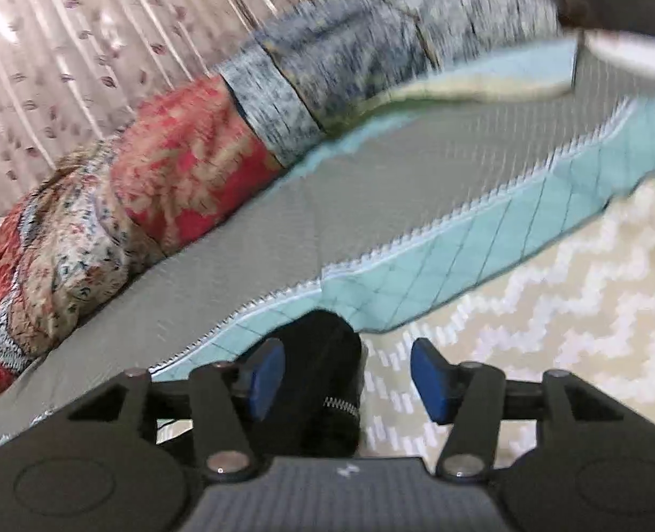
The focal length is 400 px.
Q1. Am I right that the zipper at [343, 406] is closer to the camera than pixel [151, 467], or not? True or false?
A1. False

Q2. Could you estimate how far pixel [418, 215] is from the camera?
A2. Around 26.4 cm.

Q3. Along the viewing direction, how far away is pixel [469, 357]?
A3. The camera is 16.7 cm from pixel [469, 357].

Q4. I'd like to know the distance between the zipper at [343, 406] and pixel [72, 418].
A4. I get 11.3 cm.

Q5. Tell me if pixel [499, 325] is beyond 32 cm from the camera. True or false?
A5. False

